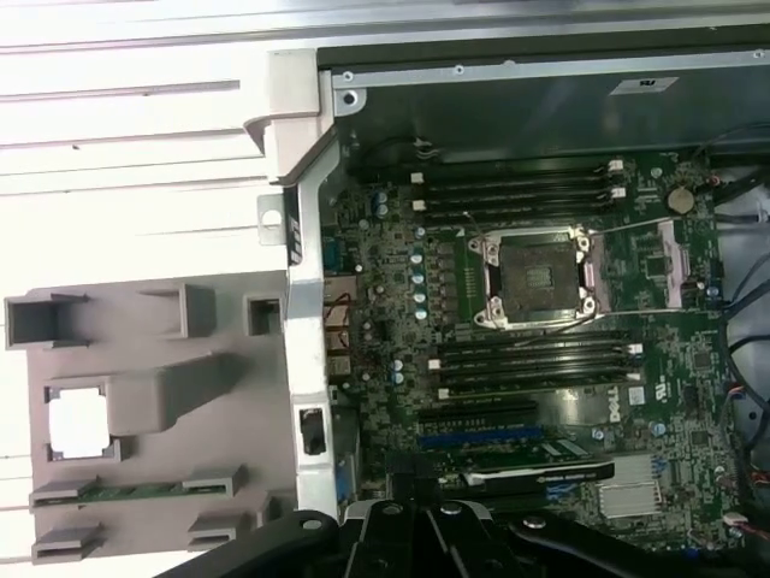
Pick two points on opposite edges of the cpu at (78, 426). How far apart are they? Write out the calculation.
Real size ≈ 5.1 cm
Edge pixels: (77, 389), (80, 458)
Size in the image = √((80 − 77)² + (458 − 389)²) = 69 px
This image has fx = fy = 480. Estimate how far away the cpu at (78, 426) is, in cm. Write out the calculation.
Depth = focal length × real size / size in the image = 480 × 5.1 / 69 = 35.5 cm
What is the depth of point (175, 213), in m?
0.376
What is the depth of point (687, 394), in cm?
35.9
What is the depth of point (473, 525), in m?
0.106
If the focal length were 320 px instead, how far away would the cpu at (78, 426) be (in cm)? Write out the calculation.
Depth = focal length × real size / size in the image = 320 × 5.1 / 69 = 23.7 cm
